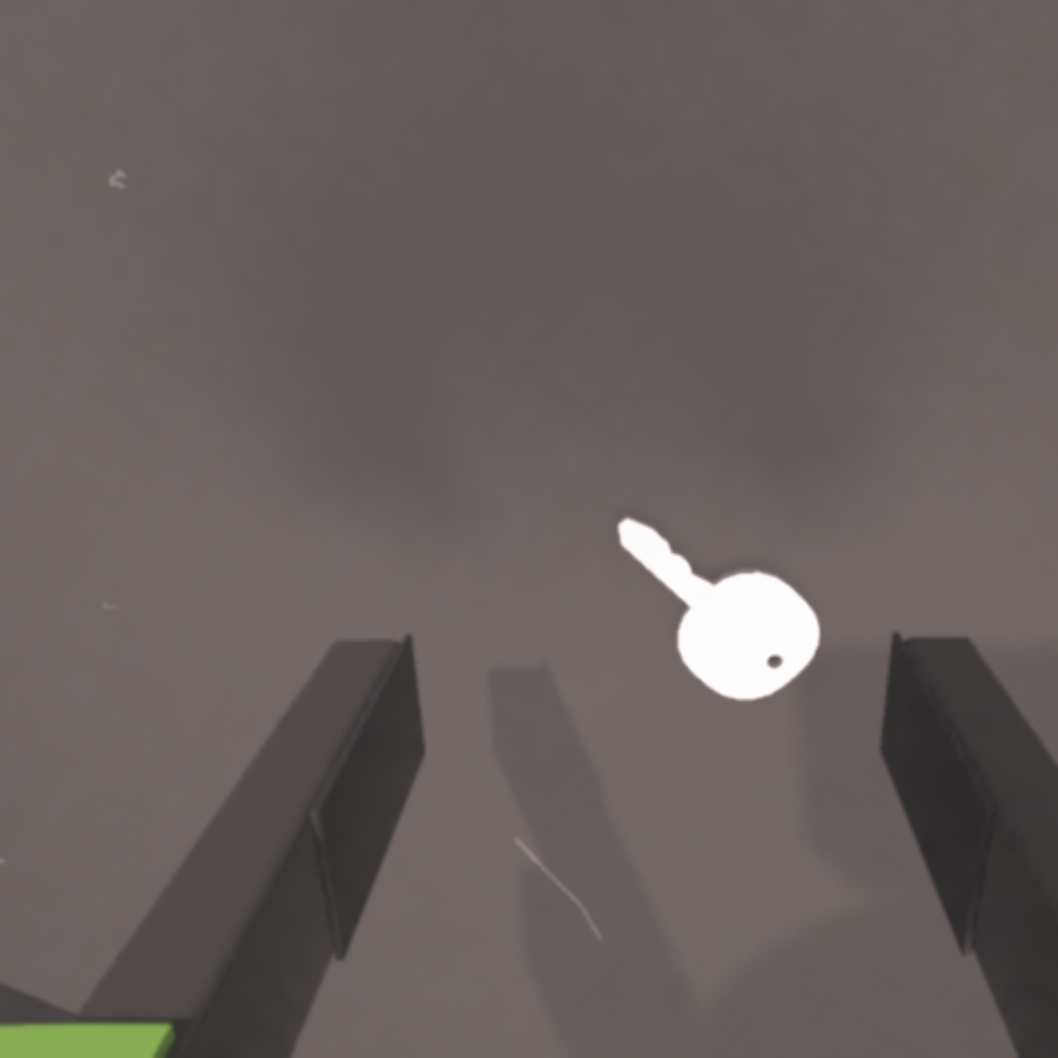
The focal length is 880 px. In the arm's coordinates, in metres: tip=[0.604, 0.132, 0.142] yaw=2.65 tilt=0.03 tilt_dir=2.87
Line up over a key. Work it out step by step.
Key: at (730, 620)
Where the gripper would land: (644, 560)
Error right in the picture ≈ 0.018 m
Error up in the picture ≈ -0.012 m
Picture right, in the arm's axes = (cos(yaw), sin(yaw)) = (cos(2.65), sin(2.65)) = (-0.882, 0.472)
Picture up, in the arm's axes = (-sin(yaw), cos(yaw)) = (-0.472, -0.882)
Move = error right × picture right + error up × picture up = 0.018 × (-0.882, 0.472) + (-0.012) × (-0.472, -0.882) = (-0.010, 0.019) m
Goal = tip + move = (0.604, 0.132) + (-0.010, 0.019) = (0.594, 0.151) m
Distance to move = √((-0.010)² + 0.019²) = 0.021 m
Lined up before the move (within 0.02 m)? 0.021 ≥ 0.02, so no
